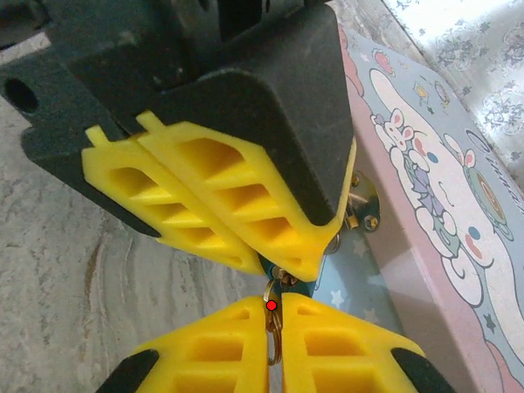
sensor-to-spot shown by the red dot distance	8.5 centimetres
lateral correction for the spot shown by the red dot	left by 0.1 centimetres
